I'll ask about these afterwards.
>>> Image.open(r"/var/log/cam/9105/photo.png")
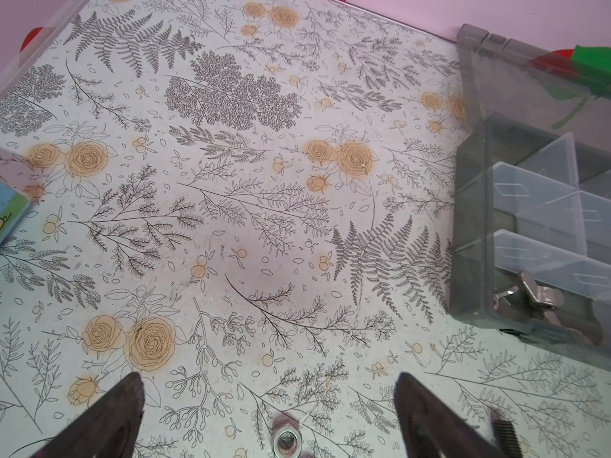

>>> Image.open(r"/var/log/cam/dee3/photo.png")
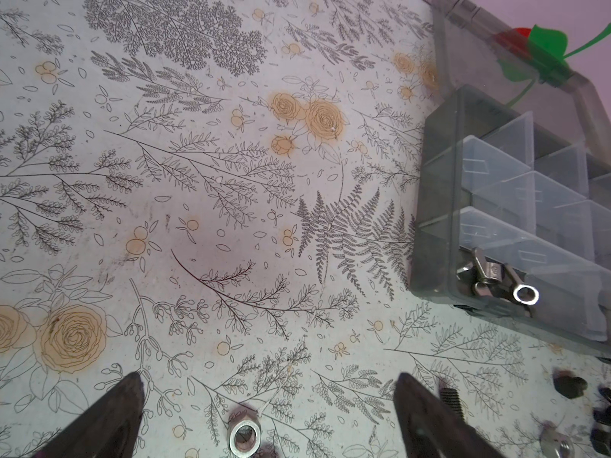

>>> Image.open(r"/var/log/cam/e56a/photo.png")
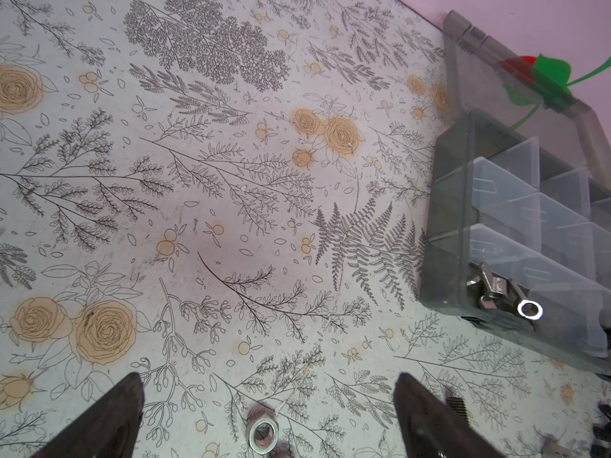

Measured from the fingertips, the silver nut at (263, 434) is 13cm away.
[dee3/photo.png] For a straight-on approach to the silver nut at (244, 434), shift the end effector 2cm left and 11cm down.
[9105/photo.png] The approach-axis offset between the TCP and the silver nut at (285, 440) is 5cm.
